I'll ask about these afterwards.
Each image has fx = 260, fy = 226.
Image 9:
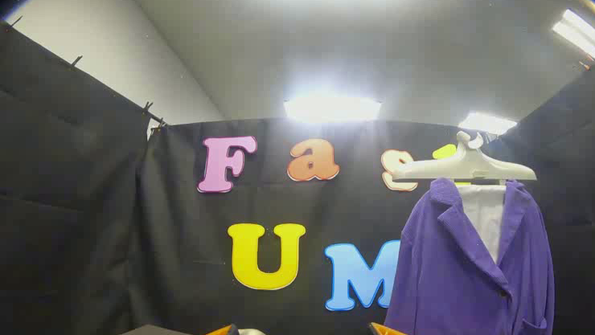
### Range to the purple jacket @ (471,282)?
369 millimeters.

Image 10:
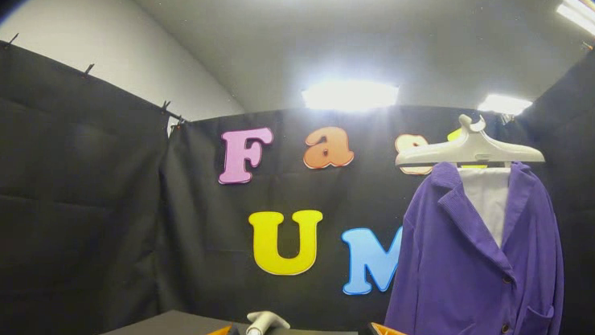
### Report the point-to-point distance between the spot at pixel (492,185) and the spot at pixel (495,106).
2938 millimeters.

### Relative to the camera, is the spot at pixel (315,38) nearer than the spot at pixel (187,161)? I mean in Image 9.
No.

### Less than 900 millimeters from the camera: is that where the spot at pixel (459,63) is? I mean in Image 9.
No.

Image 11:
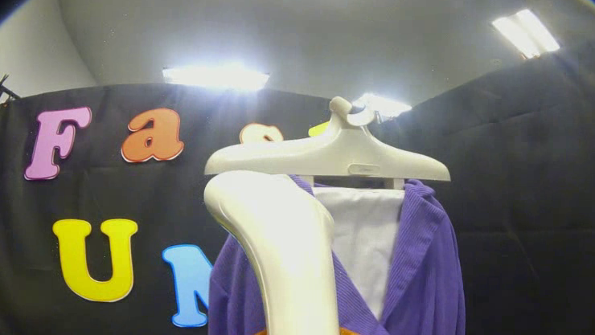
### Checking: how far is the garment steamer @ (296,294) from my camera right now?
104 millimeters.

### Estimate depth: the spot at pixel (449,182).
831 millimeters.

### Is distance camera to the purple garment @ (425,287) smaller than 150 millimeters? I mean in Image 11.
No.

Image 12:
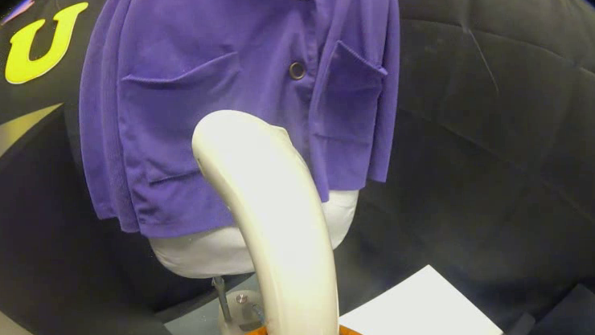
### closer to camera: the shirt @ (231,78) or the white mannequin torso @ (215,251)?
The shirt.

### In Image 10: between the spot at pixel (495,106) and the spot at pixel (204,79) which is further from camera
The spot at pixel (495,106).

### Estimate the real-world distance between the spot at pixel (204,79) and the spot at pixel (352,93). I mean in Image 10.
1522 millimeters.

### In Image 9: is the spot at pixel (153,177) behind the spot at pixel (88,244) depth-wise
Yes.

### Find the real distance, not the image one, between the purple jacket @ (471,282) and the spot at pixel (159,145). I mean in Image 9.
1270 millimeters.

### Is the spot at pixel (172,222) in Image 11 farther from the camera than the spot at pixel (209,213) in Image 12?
Yes.

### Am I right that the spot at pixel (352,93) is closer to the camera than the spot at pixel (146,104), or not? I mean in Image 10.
No.

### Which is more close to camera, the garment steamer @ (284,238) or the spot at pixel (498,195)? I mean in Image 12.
The garment steamer @ (284,238).

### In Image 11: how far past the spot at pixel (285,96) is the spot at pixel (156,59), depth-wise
611 millimeters.

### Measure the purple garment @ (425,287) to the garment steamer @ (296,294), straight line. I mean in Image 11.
271 millimeters.

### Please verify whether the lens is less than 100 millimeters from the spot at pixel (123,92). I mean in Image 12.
No.

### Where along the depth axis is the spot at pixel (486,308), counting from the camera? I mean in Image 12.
539 millimeters.

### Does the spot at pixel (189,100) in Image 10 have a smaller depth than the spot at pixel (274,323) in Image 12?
No.

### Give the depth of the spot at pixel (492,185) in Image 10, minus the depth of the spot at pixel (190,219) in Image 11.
-334 millimeters.

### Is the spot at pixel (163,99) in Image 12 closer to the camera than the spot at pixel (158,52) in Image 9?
Yes.

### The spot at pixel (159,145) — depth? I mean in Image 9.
1109 millimeters.

